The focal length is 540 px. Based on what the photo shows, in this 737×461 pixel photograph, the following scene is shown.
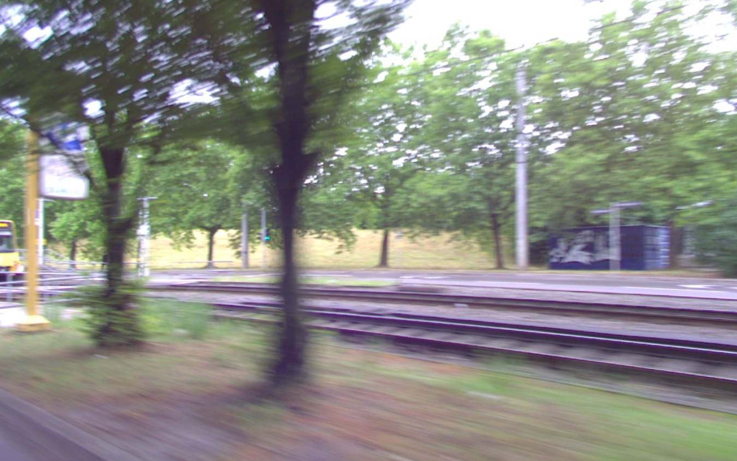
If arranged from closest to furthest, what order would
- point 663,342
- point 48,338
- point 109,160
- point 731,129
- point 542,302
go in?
point 109,160, point 663,342, point 48,338, point 542,302, point 731,129

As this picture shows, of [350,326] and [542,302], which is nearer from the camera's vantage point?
[350,326]

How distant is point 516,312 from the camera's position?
11827mm

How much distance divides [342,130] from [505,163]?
26407 mm

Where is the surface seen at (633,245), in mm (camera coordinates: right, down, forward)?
(15152, 832, 30224)

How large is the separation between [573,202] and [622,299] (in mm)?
13069

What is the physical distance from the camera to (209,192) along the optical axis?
44047 millimetres

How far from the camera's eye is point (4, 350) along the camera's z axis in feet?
25.2

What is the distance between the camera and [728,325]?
938 centimetres

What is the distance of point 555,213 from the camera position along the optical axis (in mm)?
26728

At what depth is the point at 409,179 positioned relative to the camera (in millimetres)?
35080

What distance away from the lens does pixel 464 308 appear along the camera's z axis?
13033 millimetres

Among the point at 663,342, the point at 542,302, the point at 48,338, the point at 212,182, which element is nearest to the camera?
the point at 663,342

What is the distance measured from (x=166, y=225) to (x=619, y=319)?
4318 cm

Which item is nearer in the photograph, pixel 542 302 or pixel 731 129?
pixel 542 302

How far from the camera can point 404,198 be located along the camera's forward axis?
32.7 m

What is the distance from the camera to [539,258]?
4131 centimetres

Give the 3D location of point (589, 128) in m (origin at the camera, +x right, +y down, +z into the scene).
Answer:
(10.26, -4.57, 24.76)

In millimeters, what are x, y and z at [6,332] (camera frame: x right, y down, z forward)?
(-6517, 1791, 10075)

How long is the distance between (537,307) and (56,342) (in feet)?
31.0

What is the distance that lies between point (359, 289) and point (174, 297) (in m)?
10.1

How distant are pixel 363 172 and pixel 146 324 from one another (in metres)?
28.6
